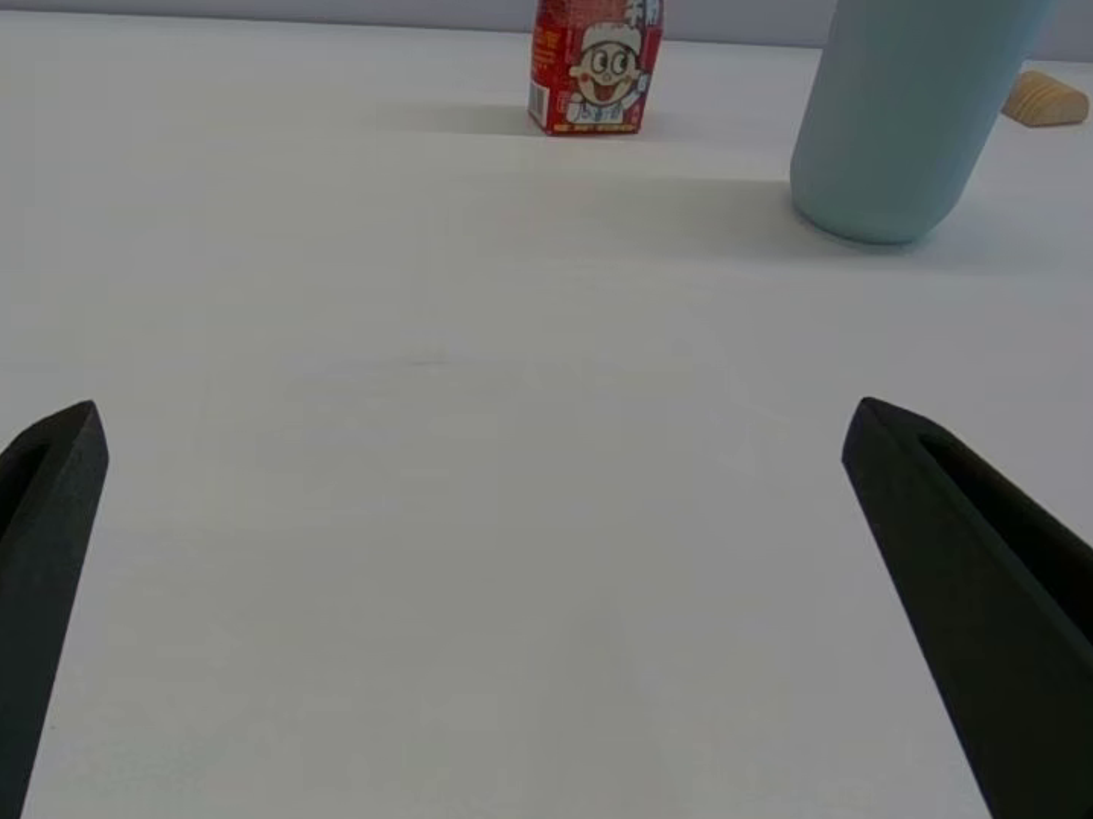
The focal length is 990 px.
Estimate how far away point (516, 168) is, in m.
0.437
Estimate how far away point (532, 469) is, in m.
0.282
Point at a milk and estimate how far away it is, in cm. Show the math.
Pixel: (597, 26)
Endpoints: (537, 15), (662, 32)
Size in pixels = sqrt((662 - 537)^2 + (32 - 15)^2) = 126 px
True size: about 5.8 cm
Depth = focal length * true size / size in pixels = 990 * 5.8 / 126 = 45.6 cm
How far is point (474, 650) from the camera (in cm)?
23.2
